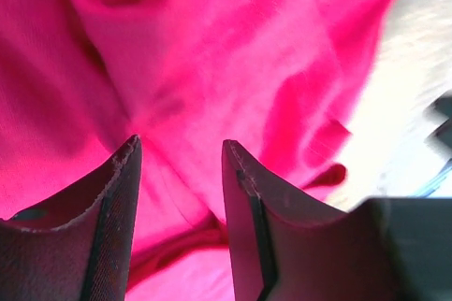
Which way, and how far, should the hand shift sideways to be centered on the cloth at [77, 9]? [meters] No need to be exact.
left by 0.03 meters
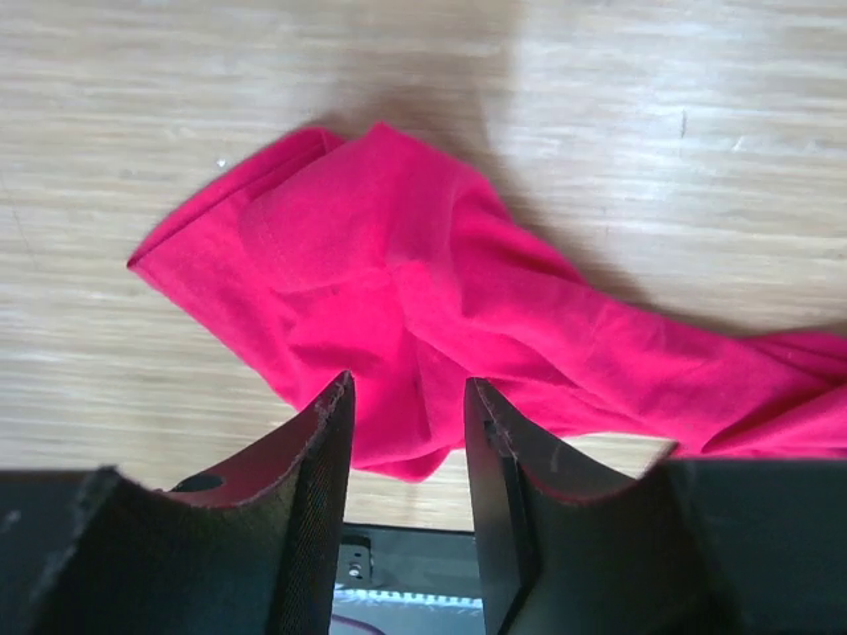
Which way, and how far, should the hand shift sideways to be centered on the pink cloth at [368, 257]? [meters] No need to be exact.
left by 0.02 meters
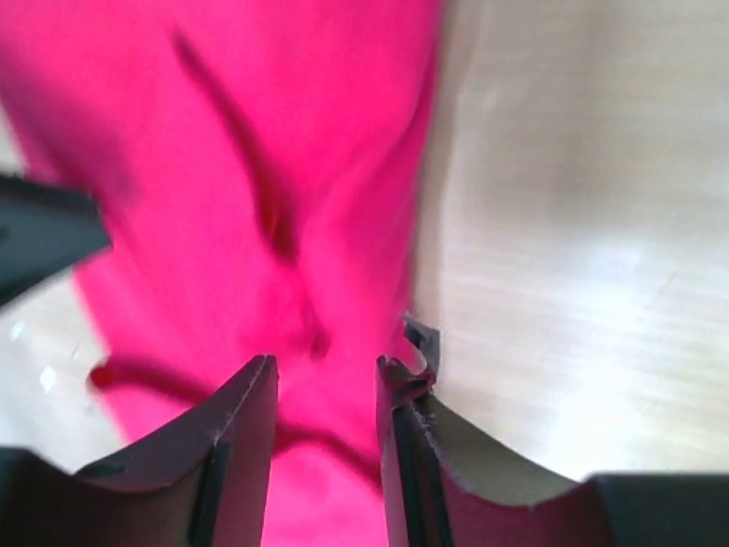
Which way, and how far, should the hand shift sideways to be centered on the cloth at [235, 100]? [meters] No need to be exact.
left by 0.03 meters
